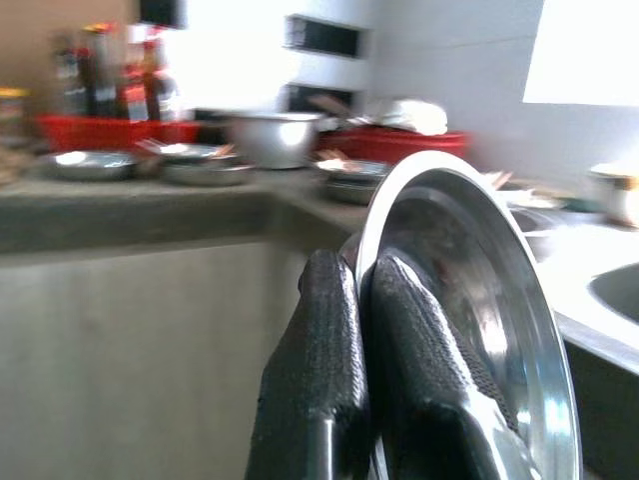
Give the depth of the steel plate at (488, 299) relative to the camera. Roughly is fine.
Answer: Approx. 19 cm
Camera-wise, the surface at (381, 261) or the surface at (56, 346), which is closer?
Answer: The surface at (381, 261)
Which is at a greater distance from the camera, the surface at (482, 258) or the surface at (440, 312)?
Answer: The surface at (482, 258)
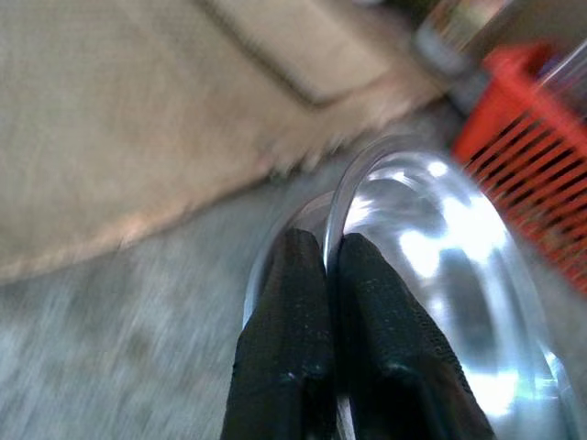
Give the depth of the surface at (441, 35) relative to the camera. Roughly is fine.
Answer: Approx. 37 cm
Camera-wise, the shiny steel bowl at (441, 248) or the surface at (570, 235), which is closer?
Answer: The shiny steel bowl at (441, 248)
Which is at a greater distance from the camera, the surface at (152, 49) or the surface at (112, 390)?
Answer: The surface at (152, 49)
